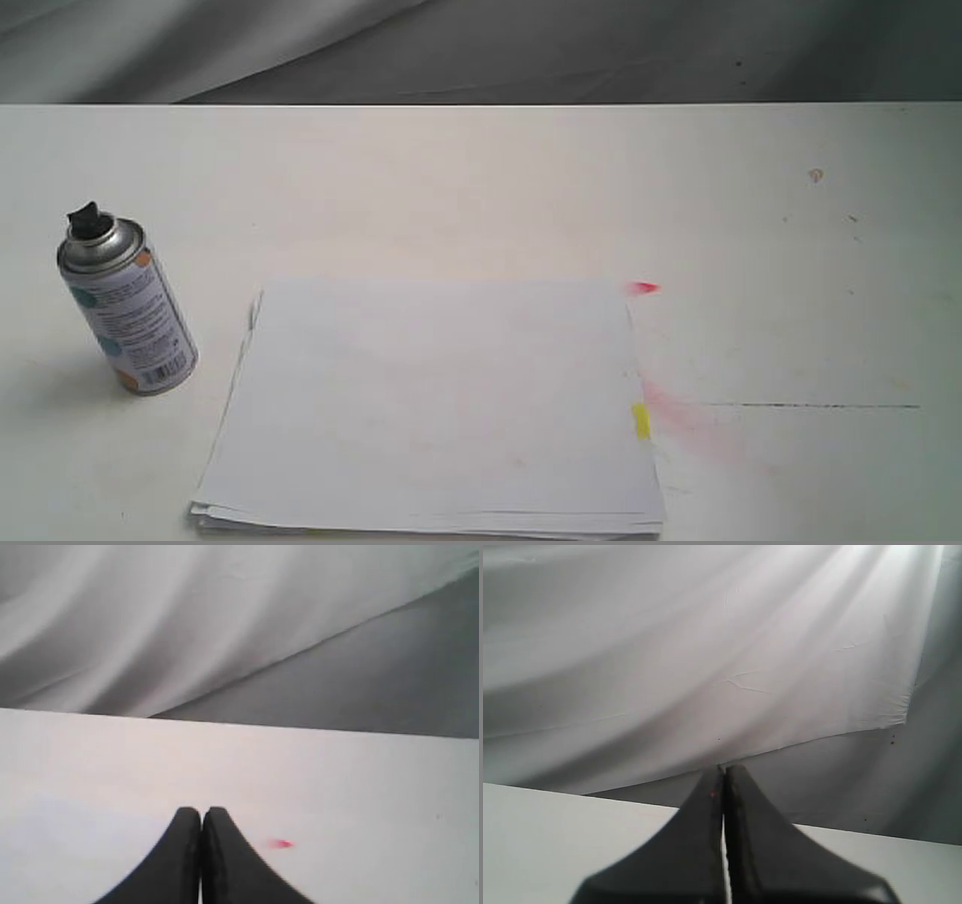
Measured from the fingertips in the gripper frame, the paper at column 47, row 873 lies 16.2 cm left, 23.4 cm down and 30.4 cm forward.
